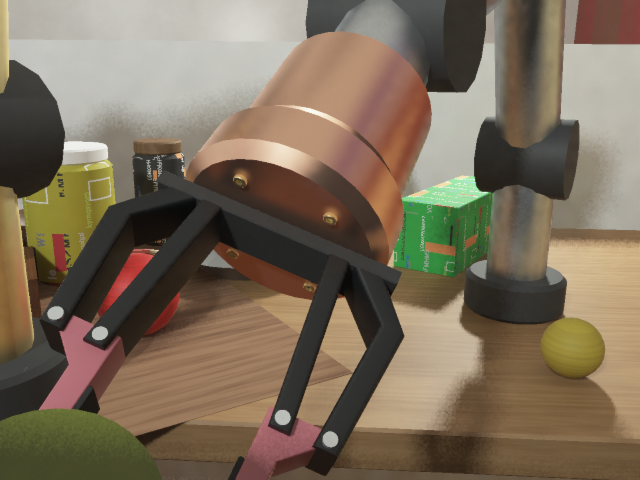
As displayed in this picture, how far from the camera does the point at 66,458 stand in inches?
4.58

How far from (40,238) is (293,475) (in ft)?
2.549

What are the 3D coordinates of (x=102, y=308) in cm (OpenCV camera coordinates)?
(-16.8, 5.3, 47.1)

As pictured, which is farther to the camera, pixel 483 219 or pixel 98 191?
pixel 483 219

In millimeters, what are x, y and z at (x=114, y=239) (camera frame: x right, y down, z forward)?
(-68, 0, 203)

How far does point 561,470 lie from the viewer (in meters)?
0.372

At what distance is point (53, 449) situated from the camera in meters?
0.117

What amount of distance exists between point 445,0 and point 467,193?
17.76 inches

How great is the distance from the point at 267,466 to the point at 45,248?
49.9 cm

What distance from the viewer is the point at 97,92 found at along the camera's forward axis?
1011 mm

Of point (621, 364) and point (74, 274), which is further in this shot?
point (621, 364)

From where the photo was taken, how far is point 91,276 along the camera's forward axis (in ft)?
0.635

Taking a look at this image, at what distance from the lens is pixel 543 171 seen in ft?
1.634

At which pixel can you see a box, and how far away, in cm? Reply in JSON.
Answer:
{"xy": [444, 228], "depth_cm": 64.5}

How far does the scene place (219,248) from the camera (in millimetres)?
249

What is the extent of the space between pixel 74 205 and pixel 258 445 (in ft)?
1.569

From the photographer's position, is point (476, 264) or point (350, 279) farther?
point (476, 264)

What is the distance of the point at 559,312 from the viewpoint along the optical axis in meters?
0.538
